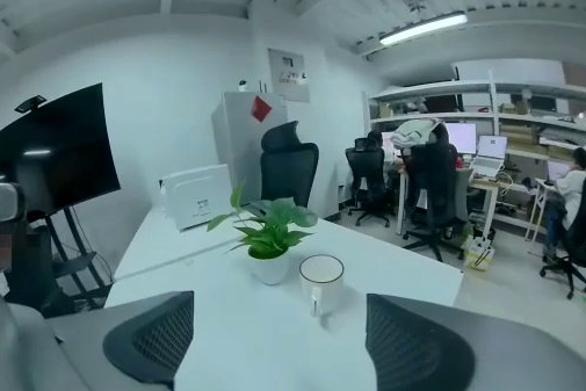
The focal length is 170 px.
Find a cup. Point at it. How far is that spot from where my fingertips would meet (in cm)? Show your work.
Where the fingertips would meet: pixel (264, 293), depth ≈ 10.7 cm
Cup: pixel (322, 272), depth ≈ 31.4 cm
Forward = object depth − fingertip depth = 31.4 − 10.7 = 20.7 cm
Right of the fingertips ≈ 9.4 cm
Down from the fingertips ≈ 6.3 cm
Distance = √(forward² + right² + down²) = √(20.7² + 9.4² + 6.3²) = 23.6 cm
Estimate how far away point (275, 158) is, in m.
1.12
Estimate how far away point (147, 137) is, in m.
1.25
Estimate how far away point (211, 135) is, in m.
1.53
